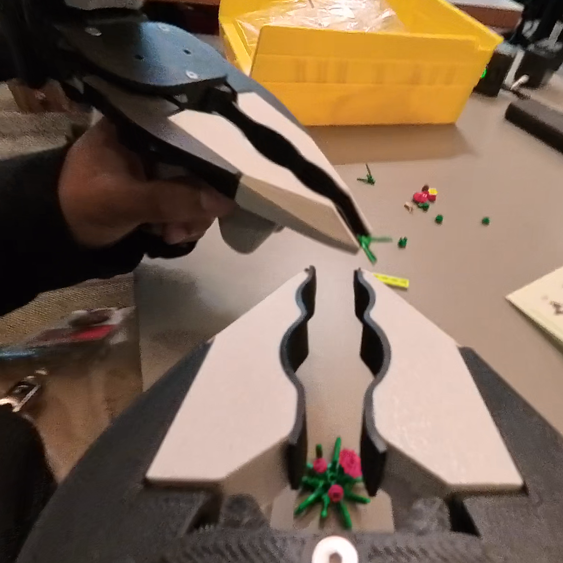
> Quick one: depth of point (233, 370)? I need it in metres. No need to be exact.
0.09m.
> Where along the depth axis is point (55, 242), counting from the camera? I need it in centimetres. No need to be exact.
23cm.
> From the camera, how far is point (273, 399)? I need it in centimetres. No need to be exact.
8cm.
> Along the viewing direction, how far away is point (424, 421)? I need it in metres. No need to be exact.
0.07m.
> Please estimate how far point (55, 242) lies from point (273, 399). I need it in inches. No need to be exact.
8in.
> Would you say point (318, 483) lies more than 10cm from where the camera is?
Yes.
